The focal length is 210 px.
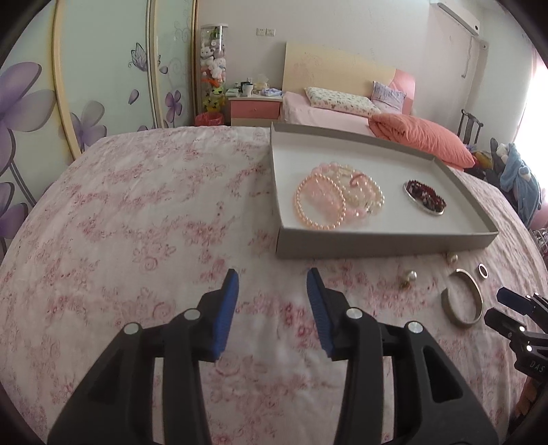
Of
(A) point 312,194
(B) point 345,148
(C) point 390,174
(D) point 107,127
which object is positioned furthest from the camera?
(D) point 107,127

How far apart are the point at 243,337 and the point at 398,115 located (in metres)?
1.516

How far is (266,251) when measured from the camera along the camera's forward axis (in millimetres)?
169

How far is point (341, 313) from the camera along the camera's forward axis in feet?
0.258

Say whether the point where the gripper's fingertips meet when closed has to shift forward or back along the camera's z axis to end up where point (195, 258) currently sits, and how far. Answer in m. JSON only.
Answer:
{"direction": "forward", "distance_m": 0.027}

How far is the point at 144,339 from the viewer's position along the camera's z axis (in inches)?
2.44

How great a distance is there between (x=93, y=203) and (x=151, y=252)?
13.4 cm

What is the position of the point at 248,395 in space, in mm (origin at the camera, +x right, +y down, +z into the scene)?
(-15, 102, 93)

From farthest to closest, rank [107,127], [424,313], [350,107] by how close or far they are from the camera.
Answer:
[350,107] → [107,127] → [424,313]

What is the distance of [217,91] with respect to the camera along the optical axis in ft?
5.366

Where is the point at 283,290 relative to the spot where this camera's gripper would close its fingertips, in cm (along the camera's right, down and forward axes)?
(0.8, 1.3, 1.6)

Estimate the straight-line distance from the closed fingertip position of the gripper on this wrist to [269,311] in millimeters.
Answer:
25

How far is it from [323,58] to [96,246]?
2228 millimetres

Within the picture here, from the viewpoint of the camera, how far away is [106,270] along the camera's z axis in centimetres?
13.5

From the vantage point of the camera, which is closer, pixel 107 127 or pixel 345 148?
pixel 345 148

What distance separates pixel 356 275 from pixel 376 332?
0.100m

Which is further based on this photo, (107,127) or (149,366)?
(107,127)

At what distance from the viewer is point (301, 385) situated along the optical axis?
100 millimetres

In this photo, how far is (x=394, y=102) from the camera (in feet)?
5.460

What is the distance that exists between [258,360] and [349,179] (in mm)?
205

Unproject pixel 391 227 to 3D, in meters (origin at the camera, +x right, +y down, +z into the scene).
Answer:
(0.126, 0.004, 0.200)

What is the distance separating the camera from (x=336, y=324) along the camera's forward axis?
7.3 cm

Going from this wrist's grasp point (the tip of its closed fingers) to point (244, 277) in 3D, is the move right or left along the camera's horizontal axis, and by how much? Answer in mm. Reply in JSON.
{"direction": "left", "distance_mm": 21}

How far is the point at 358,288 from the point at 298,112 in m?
1.514

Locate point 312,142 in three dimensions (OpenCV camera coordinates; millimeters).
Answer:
(59, -123, 298)

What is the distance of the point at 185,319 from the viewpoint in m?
0.071

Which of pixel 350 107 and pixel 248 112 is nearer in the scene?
pixel 350 107
